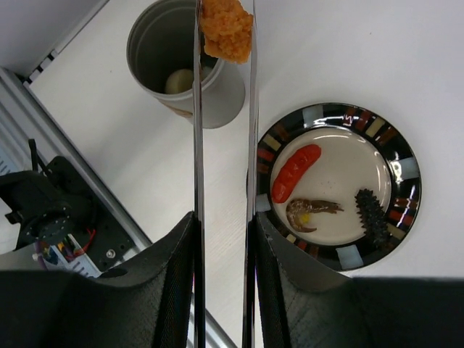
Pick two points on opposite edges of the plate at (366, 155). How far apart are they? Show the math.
Physical size ~ 22.0 cm
Edges: (278, 121), (399, 242)
Size in the image = sqrt((399 - 278)**2 + (242 - 121)**2) = 171 px
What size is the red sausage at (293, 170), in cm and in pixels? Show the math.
Physical size ~ 9.1 cm
Edges: (272, 198), (314, 144)
Size in the image = sqrt((314 - 272)**2 + (198 - 144)**2) = 68 px
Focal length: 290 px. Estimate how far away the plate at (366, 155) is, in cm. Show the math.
Distance = focal length * physical size / size in the image = 290 * 22.0 / 171 = 37.3 cm
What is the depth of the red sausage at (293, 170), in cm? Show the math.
Distance = focal length * physical size / size in the image = 290 * 9.1 / 68 = 38.8 cm
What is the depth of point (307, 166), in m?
0.378
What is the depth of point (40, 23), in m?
0.484
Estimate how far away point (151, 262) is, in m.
0.082
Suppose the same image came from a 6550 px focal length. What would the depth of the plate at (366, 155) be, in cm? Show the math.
Distance = focal length * physical size / size in the image = 6550 * 22.0 / 171 = 842.7 cm
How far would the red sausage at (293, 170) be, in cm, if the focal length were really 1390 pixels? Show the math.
Distance = focal length * physical size / size in the image = 1390 * 9.1 / 68 = 186.0 cm
